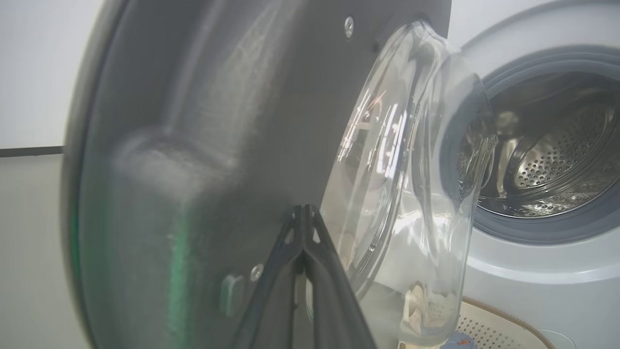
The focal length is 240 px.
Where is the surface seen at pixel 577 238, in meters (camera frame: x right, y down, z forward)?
(0.450, 0.115, 0.380)

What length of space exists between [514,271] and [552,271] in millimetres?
58

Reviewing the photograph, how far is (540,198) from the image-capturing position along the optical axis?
15.96 inches

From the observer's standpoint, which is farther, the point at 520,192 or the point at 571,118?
the point at 520,192

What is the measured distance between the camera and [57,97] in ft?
2.50

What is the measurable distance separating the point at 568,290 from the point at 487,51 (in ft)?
1.45

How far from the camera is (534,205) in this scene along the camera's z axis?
0.41m

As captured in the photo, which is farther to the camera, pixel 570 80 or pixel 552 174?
pixel 552 174

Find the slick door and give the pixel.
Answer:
(194, 120)

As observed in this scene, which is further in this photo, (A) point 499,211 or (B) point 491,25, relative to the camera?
(A) point 499,211

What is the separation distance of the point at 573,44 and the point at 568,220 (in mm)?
285

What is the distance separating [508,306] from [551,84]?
0.43 m

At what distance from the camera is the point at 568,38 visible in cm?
28.5

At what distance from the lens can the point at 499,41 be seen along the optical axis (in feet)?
1.07

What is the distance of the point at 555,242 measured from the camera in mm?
399

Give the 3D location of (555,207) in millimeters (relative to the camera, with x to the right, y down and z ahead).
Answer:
(424, 65, 396)

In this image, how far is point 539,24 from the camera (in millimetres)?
296

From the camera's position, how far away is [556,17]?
0.926 ft
